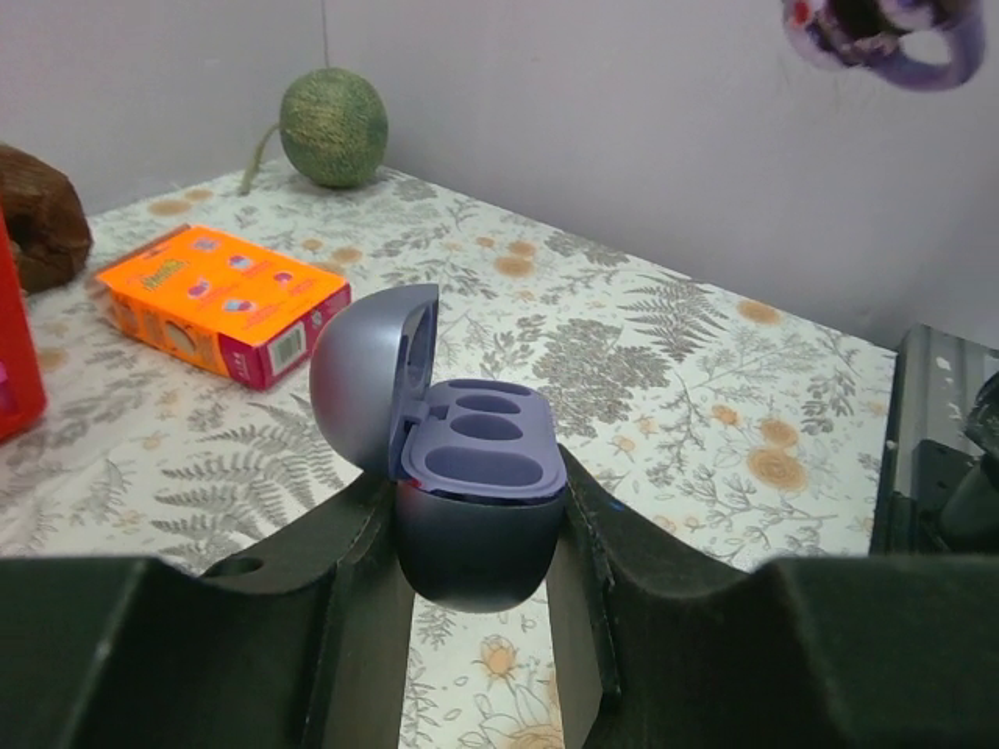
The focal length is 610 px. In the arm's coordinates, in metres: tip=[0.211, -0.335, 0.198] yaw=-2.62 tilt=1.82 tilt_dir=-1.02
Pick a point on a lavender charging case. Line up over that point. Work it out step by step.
Lavender charging case: at (465, 448)
Spot straight below the gripper: (481, 454)
Gap right in the picture ≈ -0.006 m
Gap up in the picture ≈ -0.036 m
Picture right, in the arm's axes = (cos(yaw), sin(yaw)) = (cos(-2.62), sin(-2.62)) = (-0.867, -0.498)
Picture up, in the arm's axes = (-sin(yaw), cos(yaw)) = (0.498, -0.867)
Move = gap right × picture right + gap up × picture up = -0.006 × (-0.867, -0.498) + (-0.036) × (0.498, -0.867) = (-0.013, 0.034) m
Goal = tip + move = (0.211, -0.335) + (-0.013, 0.034) = (0.198, -0.301) m
Distance to move = √((-0.013)² + 0.034²) = 0.036 m
Lined up already (within 0.02 m)? 0.036 ≥ 0.02, so no
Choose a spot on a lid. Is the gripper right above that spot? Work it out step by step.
Lid: at (372, 354)
Spot straight below the gripper: (481, 454)
Gap right in the picture ≈ -0.021 m
Gap up in the picture ≈ -0.035 m (measured parallel to the ground, though from here the point appears above the landing spot)
Picture right, in the arm's axes = (cos(yaw), sin(yaw)) = (cos(-2.62), sin(-2.62)) = (-0.867, -0.498)
Picture up, in the arm's axes = (-sin(yaw), cos(yaw)) = (0.498, -0.867)
Move = gap right × picture right + gap up × picture up = -0.021 × (-0.867, -0.498) + (-0.035) × (0.498, -0.867) = (0.001, 0.041) m
Goal = tip + move = (0.211, -0.335) + (0.001, 0.041) = (0.212, -0.294) m
Distance to move = √(0.001² + 0.041²) = 0.041 m
Lined up (within 0.02 m)? 0.041 ≥ 0.02, so no
